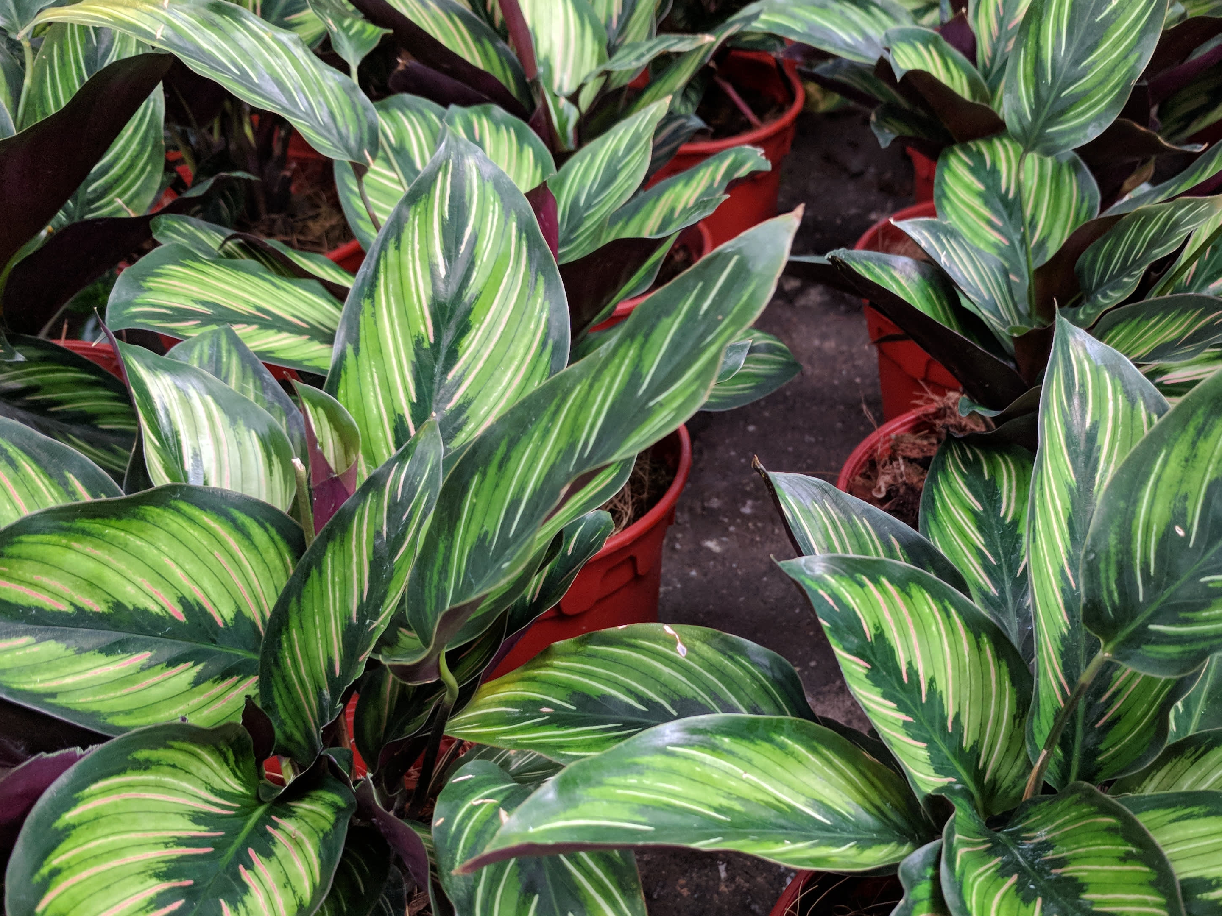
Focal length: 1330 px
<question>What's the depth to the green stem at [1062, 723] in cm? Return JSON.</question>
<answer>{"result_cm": 45.2}</answer>
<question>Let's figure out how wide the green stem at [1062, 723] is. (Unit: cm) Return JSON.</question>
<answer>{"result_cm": 0.4}</answer>
